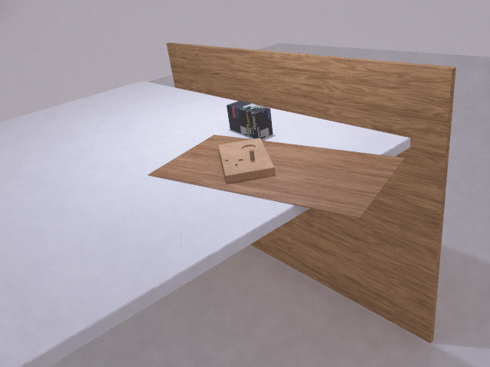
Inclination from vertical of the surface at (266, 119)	0 degrees
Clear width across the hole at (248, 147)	1.5 inches
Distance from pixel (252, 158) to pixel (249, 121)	8.2 inches
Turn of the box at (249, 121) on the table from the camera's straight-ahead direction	33 degrees
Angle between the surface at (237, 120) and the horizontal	90 degrees
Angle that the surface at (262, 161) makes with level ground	0 degrees
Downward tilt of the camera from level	26 degrees
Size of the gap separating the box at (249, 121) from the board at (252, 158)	1.5 inches
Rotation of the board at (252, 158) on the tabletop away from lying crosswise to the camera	82 degrees
